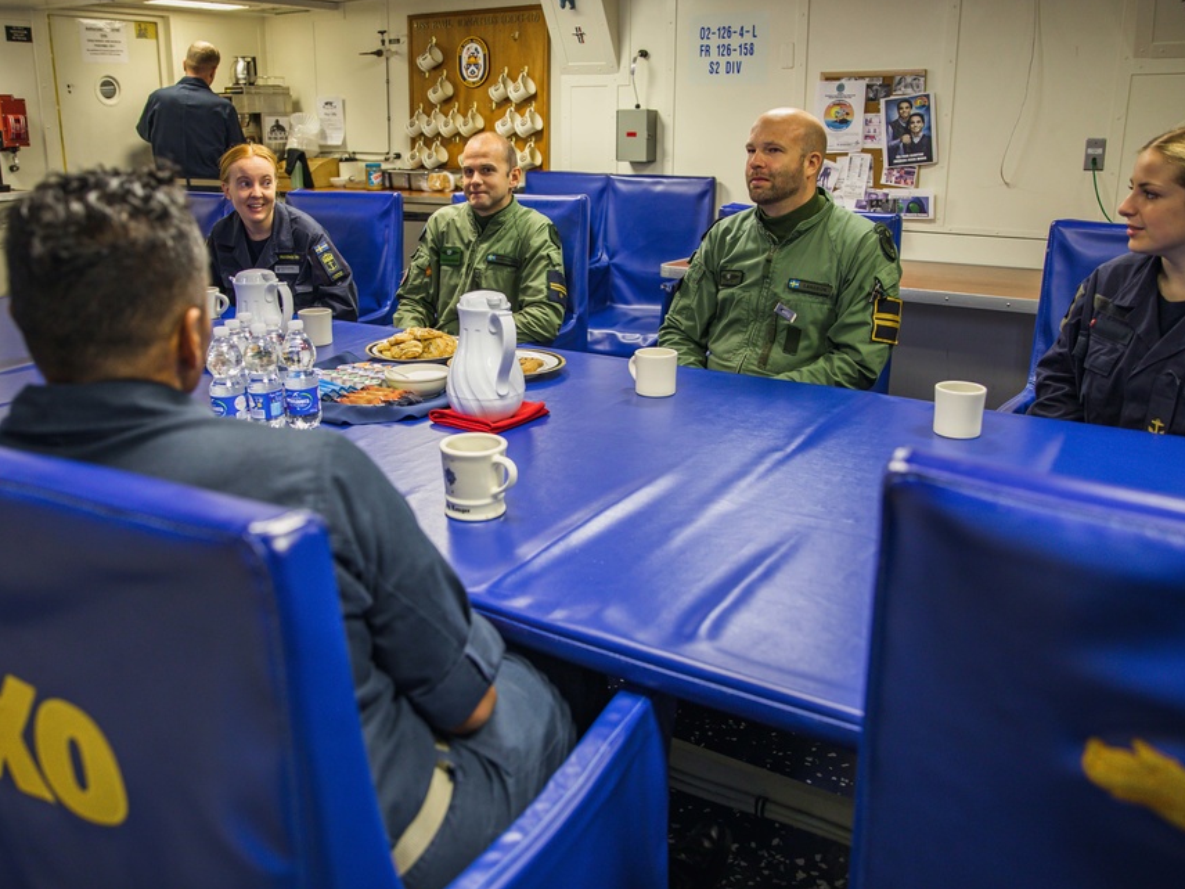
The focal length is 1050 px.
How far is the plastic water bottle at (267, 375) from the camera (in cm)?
189.0
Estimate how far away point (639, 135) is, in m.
5.172
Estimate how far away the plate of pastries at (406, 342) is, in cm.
238.7
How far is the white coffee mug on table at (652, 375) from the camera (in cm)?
216.0
